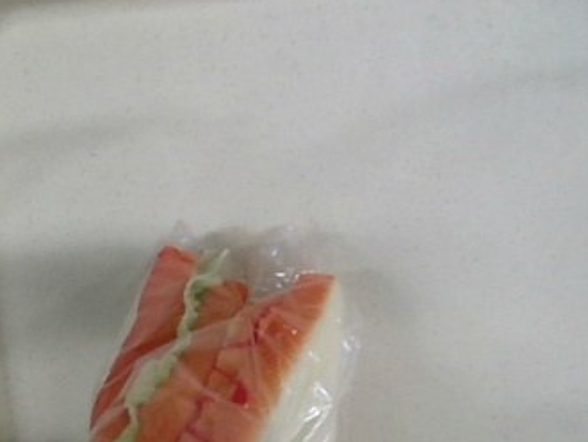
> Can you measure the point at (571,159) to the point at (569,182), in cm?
around 0.7 cm
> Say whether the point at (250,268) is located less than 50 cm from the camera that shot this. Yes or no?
yes
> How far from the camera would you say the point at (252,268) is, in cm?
around 20.8 cm
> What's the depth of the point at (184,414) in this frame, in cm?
around 14.1 cm
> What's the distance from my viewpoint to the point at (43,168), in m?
around 0.207 m
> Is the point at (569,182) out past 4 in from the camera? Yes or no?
yes
